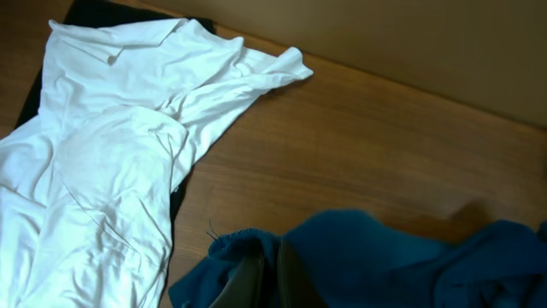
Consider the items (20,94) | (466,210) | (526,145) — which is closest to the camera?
(20,94)

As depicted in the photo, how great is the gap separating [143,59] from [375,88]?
0.403m

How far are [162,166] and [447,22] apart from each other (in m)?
0.439

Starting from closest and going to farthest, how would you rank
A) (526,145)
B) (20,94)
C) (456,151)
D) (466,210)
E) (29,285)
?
(29,285)
(20,94)
(466,210)
(456,151)
(526,145)

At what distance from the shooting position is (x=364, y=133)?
1.565 ft

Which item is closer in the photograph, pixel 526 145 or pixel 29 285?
pixel 29 285

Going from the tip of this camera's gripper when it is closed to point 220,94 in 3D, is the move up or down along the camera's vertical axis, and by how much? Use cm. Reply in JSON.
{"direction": "up", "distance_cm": 12.7}

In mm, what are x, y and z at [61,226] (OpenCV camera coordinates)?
(-258, 87, 333)

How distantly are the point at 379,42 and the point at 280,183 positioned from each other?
277 millimetres

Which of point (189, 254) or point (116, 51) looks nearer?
point (189, 254)

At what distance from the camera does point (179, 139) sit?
1.305 feet

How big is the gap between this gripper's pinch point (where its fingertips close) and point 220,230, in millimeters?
312

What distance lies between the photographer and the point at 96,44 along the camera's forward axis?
0.429 meters

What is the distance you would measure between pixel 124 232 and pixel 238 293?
35.1cm

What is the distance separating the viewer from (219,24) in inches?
19.34

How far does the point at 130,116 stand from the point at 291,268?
394mm

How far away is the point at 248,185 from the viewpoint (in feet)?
1.364

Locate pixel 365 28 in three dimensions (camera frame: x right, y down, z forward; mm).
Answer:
(142, -194, 426)

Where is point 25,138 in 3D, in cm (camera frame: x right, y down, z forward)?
(-33.6, -2.2, 37.1)

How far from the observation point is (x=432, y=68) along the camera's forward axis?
470mm

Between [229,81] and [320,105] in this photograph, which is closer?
[229,81]

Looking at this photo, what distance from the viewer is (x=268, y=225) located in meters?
0.403

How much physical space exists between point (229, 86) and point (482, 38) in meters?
0.373

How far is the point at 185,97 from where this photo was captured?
0.427 meters

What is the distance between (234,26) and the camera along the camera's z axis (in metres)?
0.490

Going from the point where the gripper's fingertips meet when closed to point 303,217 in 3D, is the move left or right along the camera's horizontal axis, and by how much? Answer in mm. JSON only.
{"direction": "right", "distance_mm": 46}

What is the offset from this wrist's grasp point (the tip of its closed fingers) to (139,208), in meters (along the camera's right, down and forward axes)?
(-0.174, 0.037, 0.266)
